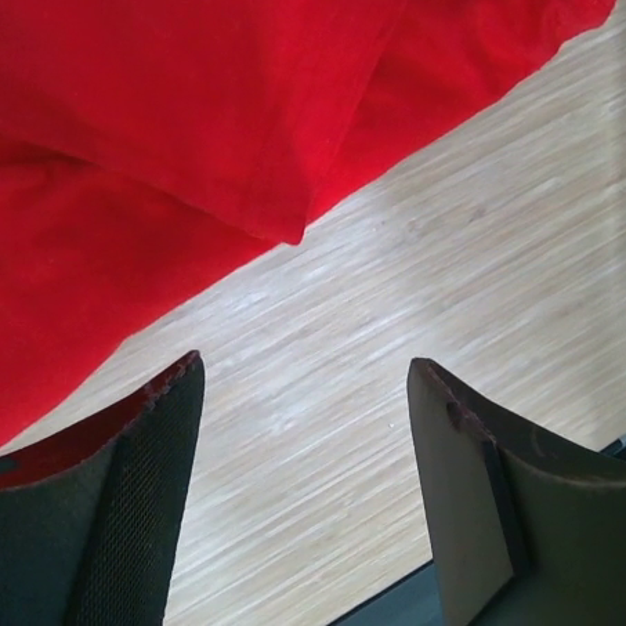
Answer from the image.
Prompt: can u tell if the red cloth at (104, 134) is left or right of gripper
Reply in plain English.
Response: The lateral correction needed for the red cloth is to the left.

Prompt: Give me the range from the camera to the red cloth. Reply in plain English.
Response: The red cloth sits 6.2 in from the camera.

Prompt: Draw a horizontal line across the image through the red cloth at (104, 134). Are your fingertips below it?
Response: Yes.

